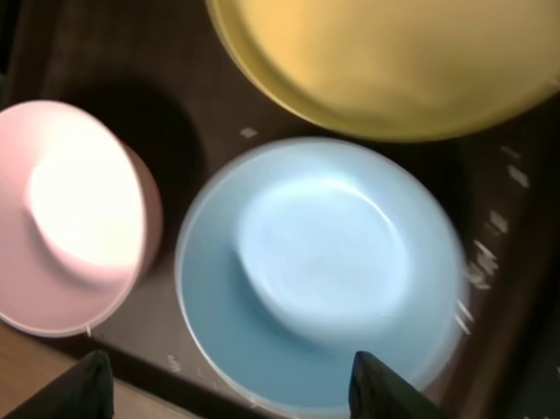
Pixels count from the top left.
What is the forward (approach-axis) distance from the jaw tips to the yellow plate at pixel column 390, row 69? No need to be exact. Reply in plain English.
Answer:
Looking down the gripper's axis, the fingertips are behind the yellow plate at pixel column 390, row 69 by 6 inches.
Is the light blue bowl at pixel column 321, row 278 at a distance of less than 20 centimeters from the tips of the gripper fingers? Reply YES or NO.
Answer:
YES
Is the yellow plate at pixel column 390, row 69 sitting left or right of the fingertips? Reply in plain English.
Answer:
Relative to the end effector, the yellow plate at pixel column 390, row 69 falls on the right.
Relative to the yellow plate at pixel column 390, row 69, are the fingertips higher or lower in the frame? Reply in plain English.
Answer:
In the frame, the fingertips appear lower than the yellow plate at pixel column 390, row 69.
